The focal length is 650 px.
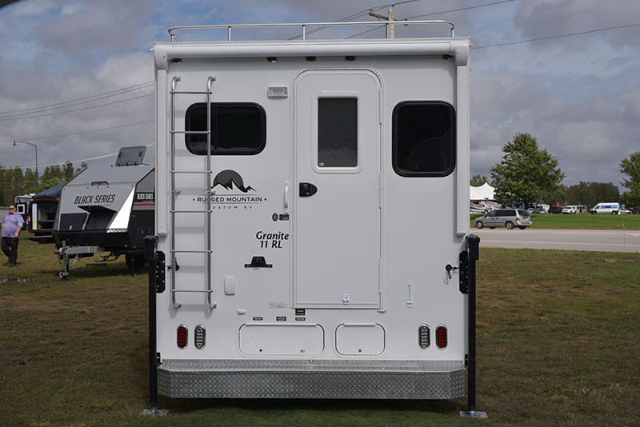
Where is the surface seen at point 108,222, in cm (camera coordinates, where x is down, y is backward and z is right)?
(22, -1587, -514)

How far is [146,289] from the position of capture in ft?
47.7

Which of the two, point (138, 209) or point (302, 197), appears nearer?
point (302, 197)

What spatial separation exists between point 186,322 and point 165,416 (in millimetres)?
852

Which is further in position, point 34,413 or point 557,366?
point 557,366

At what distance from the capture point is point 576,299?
12547 millimetres

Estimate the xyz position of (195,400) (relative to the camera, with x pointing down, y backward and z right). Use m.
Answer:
(1.71, -5.97, -1.14)

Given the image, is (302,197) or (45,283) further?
(45,283)

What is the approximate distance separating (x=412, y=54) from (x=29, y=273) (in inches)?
641

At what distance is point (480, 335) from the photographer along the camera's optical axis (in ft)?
29.9

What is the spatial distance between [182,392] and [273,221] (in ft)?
4.96

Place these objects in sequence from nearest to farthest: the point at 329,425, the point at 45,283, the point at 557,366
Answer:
the point at 329,425
the point at 557,366
the point at 45,283

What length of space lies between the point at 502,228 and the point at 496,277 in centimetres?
2994

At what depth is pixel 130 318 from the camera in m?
10.8

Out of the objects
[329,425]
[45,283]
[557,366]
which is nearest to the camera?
[329,425]

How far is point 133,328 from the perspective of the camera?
9.93 m

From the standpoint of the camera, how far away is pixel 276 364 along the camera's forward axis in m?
5.18

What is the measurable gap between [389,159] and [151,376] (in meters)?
2.64

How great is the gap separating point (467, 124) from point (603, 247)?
74.8 ft

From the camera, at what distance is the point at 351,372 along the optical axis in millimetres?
5000

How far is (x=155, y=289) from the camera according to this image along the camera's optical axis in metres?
5.26

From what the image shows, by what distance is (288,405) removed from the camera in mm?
5695

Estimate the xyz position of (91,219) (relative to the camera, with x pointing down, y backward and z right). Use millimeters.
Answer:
(147, -16062, -5615)
